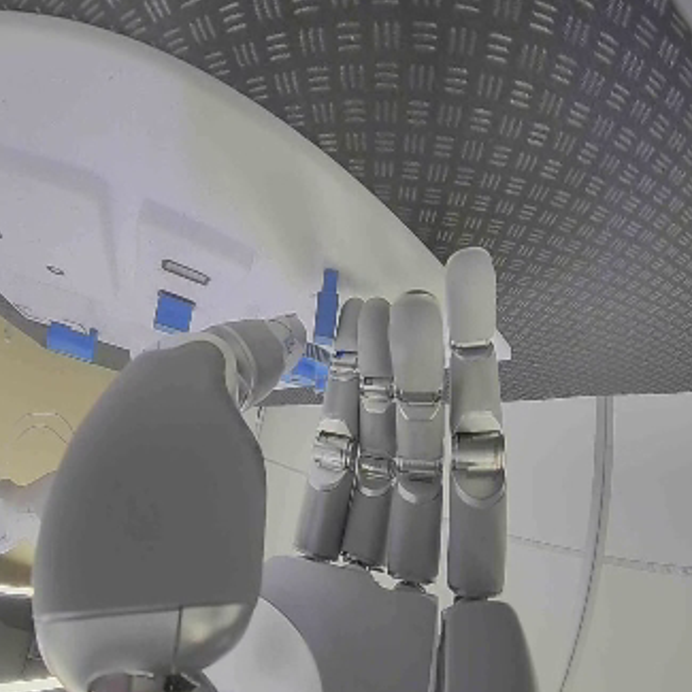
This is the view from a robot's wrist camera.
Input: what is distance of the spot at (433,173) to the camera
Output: The camera is 0.09 meters from the spot at (433,173).
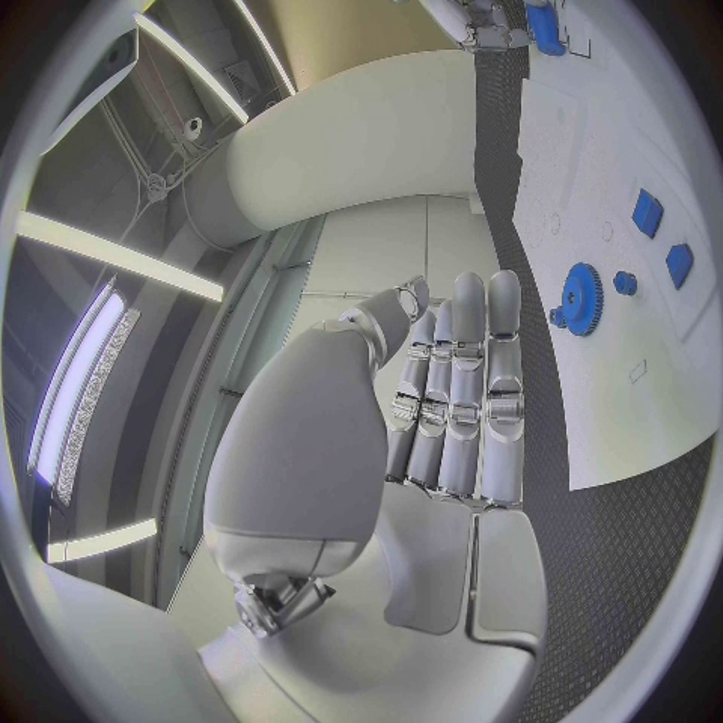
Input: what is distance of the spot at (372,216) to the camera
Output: The camera is 1.42 meters from the spot at (372,216).
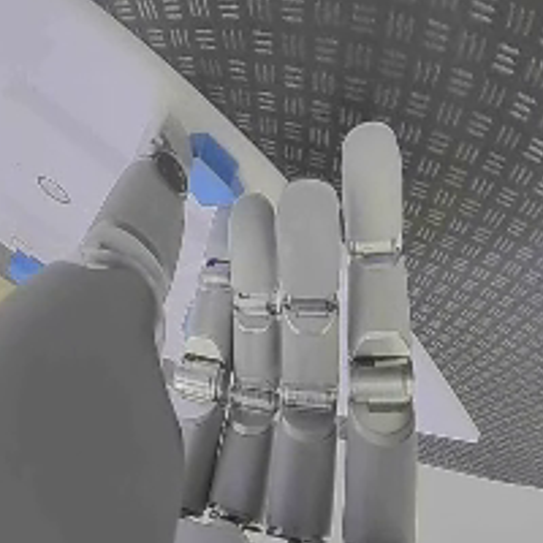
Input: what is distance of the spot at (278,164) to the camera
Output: The camera is 0.15 meters from the spot at (278,164).
